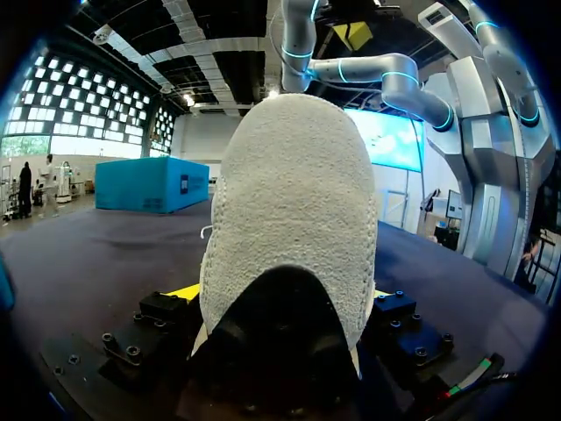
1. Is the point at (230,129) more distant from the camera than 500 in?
No
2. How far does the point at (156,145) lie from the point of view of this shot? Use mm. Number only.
5120
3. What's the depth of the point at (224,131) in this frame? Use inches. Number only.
235
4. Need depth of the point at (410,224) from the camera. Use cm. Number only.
273
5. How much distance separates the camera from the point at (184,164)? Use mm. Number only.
464
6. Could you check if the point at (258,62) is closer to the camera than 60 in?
No
